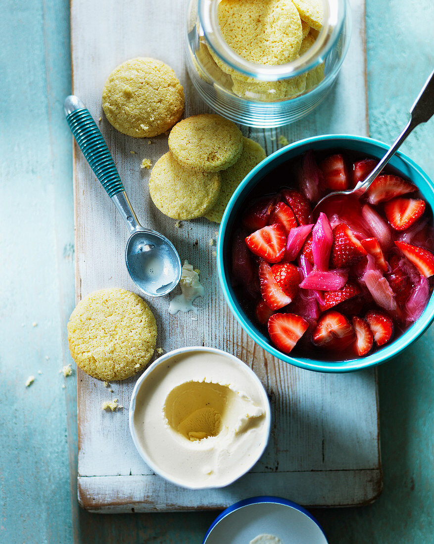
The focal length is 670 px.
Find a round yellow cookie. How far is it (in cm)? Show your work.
Location: (112, 334)
Edges: (103, 379), (120, 289)
Apparent size = √((120 - 103)² + (379 - 289)²) = 92 px
True size ≈ 6.6 cm
Depth = focal length × true size / apparent size = 670 × 6.6 / 92 = 48.1 cm
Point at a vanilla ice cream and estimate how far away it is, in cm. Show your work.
Location: (200, 417)
Edges: (164, 356), (236, 478)
Apparent size = √((236 - 164)² + (478 - 356)²) = 142 px
True size ≈ 9.8 cm
Depth = focal length × true size / apparent size = 670 × 9.8 / 142 = 46.2 cm
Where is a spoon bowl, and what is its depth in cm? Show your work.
Location: (152, 262)
Edges: (137, 229), (167, 294)
Apparent size = √((167 - 137)² + (294 - 229)²) = 72 px
True size ≈ 5.1 cm
Depth = focal length × true size / apparent size = 670 × 5.1 / 72 = 47.5 cm
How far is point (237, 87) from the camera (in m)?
0.446
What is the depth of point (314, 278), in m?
0.430
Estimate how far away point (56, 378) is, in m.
0.544
